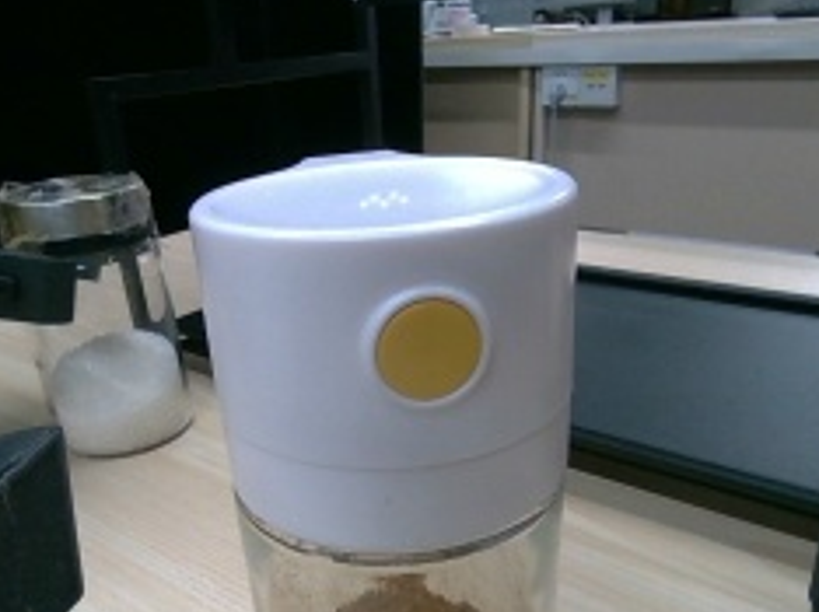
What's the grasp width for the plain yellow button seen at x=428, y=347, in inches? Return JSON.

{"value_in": 0.6}

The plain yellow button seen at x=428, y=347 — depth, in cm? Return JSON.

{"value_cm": 11.5}

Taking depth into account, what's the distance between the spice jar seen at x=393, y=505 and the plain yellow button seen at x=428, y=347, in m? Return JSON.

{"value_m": 0.028}

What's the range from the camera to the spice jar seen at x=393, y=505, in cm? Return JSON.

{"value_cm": 12.7}

